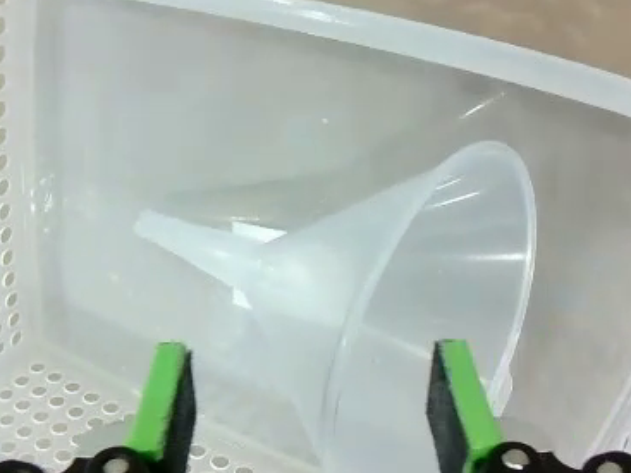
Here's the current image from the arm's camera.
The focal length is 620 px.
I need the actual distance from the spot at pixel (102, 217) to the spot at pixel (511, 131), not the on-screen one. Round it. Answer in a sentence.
The vector from the spot at pixel (102, 217) to the spot at pixel (511, 131) has a length of 0.17 meters.
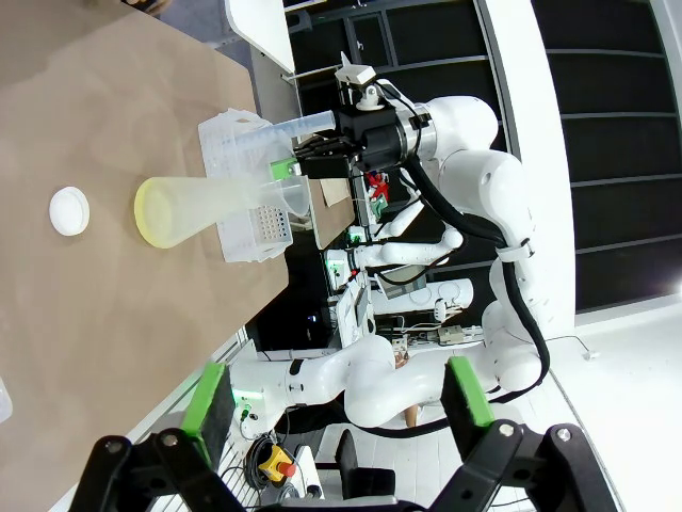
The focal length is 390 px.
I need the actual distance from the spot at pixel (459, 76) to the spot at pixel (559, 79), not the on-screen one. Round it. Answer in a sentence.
The vector from the spot at pixel (459, 76) to the spot at pixel (559, 79) has a length of 1.29 meters.
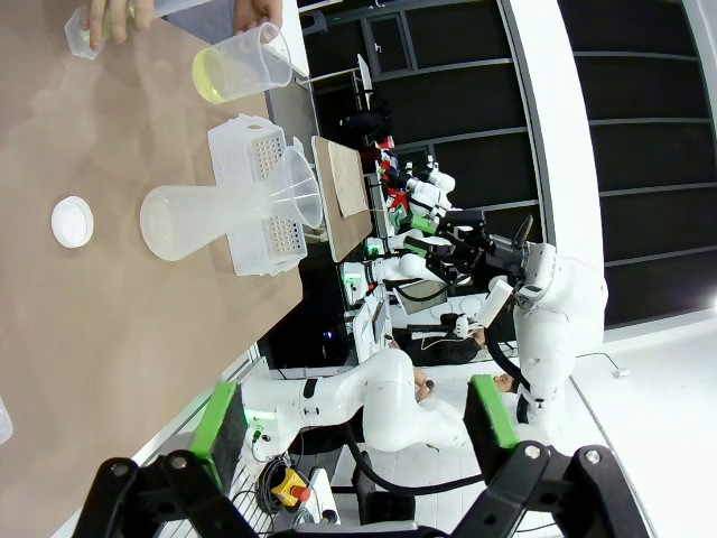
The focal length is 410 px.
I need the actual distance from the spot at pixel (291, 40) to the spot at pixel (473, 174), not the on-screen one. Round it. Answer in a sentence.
The vector from the spot at pixel (291, 40) to the spot at pixel (473, 174) has a length of 3.76 meters.
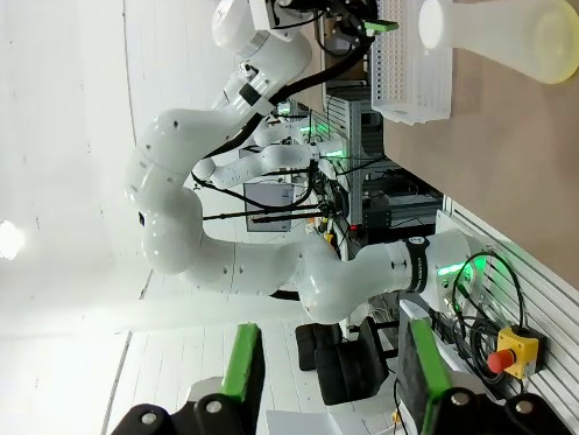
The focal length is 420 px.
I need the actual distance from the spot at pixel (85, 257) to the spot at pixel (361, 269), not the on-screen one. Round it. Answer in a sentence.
The vector from the spot at pixel (85, 257) to the spot at pixel (361, 269) has a length of 4.35 meters.
